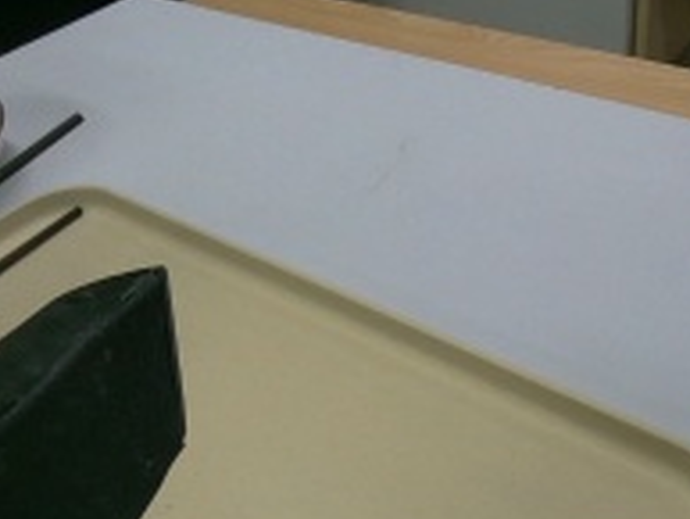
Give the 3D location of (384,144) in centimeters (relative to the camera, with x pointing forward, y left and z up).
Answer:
(43.8, -2.3, 6.4)

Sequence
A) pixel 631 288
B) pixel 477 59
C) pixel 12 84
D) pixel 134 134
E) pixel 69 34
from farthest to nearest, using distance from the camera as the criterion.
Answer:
pixel 69 34 → pixel 12 84 → pixel 477 59 → pixel 134 134 → pixel 631 288

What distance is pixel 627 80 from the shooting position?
18.99 inches

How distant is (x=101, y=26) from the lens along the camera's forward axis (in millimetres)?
635

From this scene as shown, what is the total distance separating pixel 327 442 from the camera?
285mm

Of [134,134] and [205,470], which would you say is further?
[134,134]

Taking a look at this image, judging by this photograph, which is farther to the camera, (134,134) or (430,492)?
(134,134)

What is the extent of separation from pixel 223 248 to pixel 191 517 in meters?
0.134

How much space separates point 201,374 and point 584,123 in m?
0.246

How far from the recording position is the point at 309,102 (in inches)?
19.22

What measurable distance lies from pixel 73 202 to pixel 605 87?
0.321m

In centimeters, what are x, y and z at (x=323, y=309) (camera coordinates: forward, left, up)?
(33.5, 0.8, -2.1)

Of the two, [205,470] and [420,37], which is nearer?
[205,470]

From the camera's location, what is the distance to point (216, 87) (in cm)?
52.5

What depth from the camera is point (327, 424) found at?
0.291m

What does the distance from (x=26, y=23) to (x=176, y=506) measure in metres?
1.122

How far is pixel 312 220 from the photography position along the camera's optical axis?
393 millimetres

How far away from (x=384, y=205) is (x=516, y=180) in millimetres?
69

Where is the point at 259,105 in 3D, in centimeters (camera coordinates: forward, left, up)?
(49.5, 5.1, 9.6)

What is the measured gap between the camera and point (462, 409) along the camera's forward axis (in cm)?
28.3

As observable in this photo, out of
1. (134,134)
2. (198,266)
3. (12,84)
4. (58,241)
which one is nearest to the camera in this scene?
(198,266)

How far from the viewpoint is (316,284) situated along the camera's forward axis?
0.336 metres

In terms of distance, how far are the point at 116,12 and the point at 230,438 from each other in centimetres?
47.1
